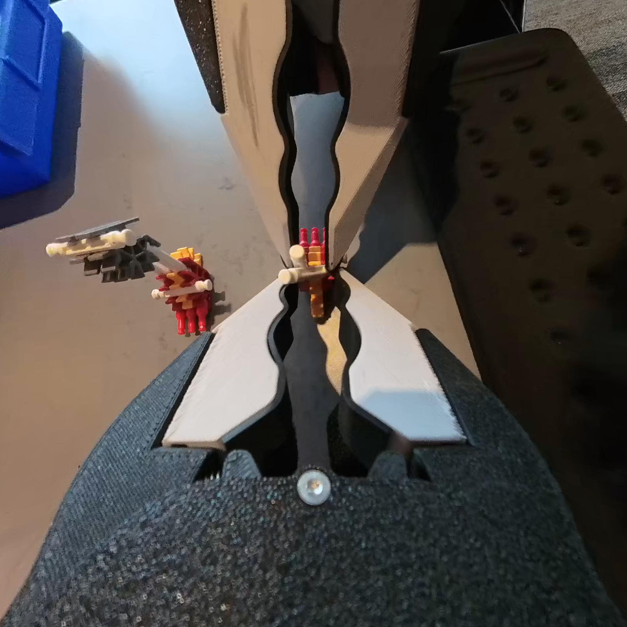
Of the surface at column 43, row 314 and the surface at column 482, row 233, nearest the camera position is the surface at column 482, row 233.
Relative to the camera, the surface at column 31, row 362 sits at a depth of 18.5 centimeters.
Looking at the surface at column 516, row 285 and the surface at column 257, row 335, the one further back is the surface at column 516, row 285.
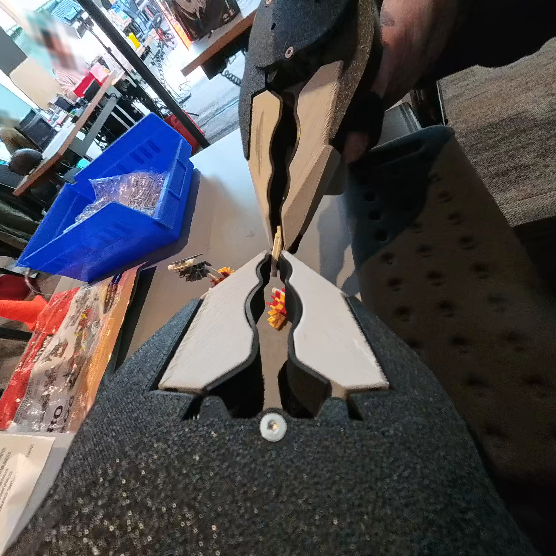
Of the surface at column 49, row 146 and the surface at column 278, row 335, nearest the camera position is the surface at column 278, row 335.
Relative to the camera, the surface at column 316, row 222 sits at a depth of 25.0 centimeters.
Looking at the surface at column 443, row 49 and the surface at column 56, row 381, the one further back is the surface at column 56, row 381.
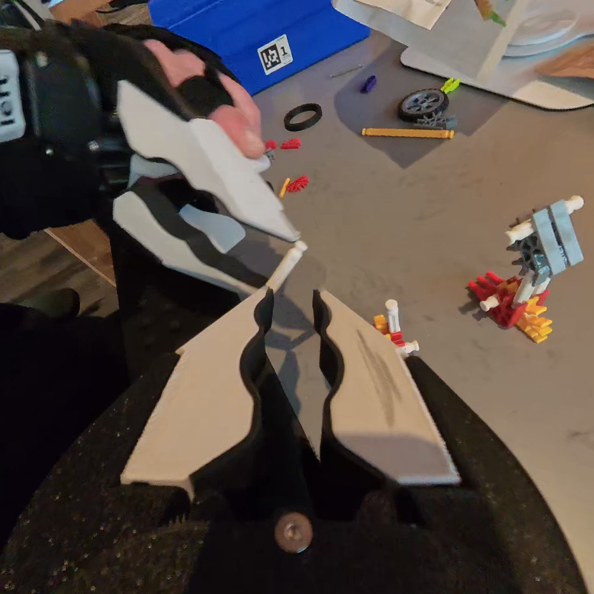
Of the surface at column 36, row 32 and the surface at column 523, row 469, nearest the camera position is the surface at column 523, row 469.
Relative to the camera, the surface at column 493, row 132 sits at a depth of 28.7 centimeters.
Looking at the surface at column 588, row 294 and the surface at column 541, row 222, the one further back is the surface at column 588, row 294.
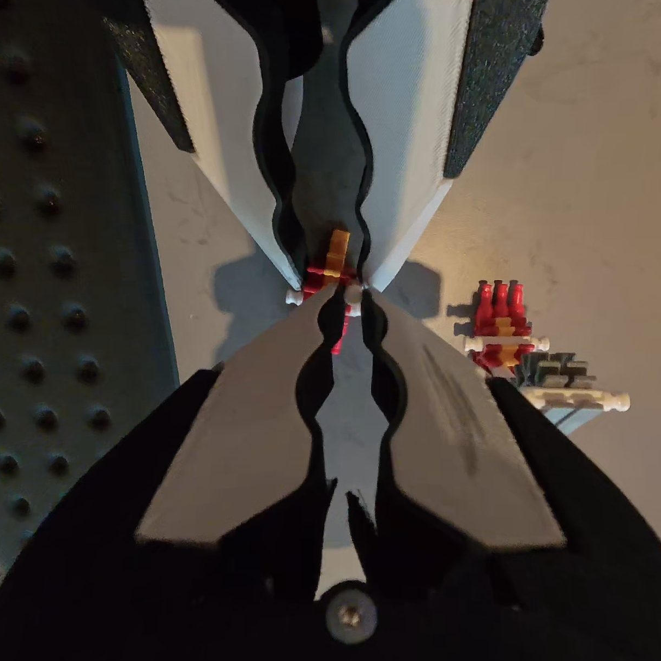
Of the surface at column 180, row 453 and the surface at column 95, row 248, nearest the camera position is the surface at column 180, row 453.
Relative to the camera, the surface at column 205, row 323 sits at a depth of 19.7 centimeters.
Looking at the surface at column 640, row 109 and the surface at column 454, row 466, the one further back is the surface at column 640, row 109.
